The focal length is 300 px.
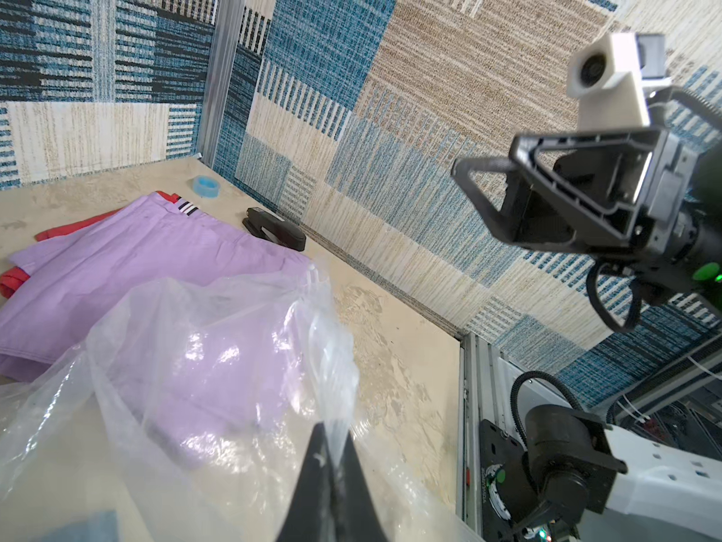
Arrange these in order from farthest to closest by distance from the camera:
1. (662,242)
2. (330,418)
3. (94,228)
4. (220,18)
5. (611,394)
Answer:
(611,394)
(220,18)
(94,228)
(662,242)
(330,418)

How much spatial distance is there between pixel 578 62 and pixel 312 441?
30.0 centimetres

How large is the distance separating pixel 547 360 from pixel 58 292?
0.796 meters

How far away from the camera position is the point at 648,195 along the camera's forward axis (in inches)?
7.72

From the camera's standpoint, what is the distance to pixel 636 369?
2.054ft

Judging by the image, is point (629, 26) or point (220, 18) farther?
point (220, 18)

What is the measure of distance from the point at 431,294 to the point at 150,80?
678mm

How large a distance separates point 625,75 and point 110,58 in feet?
2.126

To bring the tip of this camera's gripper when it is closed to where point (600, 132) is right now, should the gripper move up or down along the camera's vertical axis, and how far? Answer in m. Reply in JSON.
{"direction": "up", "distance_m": 0.127}

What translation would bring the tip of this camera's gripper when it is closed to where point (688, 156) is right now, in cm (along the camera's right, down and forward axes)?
(20.3, -11.2, 10.3)

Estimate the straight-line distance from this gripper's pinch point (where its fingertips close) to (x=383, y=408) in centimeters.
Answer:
35.9

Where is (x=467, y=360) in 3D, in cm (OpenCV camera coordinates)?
(20.6, 16.5, 62.6)

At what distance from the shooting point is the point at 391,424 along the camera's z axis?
1.367 ft

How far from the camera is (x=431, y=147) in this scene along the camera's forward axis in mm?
567

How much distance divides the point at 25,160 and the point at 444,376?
2.377ft

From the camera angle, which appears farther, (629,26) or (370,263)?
(370,263)

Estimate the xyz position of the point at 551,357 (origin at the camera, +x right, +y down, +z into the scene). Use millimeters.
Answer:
(380, 162, 658)

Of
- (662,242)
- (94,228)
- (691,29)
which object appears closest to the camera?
(662,242)

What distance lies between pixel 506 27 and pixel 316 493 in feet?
1.967

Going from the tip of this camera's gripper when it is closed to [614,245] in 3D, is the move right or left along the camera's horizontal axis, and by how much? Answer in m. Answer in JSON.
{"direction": "right", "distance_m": 0.167}

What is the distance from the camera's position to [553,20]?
448 millimetres

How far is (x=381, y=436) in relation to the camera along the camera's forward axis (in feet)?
1.299

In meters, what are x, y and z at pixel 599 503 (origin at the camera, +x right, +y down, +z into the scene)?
(0.229, 0.211, 0.324)

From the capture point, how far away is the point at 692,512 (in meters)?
0.303

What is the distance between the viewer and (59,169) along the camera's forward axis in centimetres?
44.5

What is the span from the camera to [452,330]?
69.6 cm

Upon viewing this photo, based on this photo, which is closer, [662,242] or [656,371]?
[662,242]
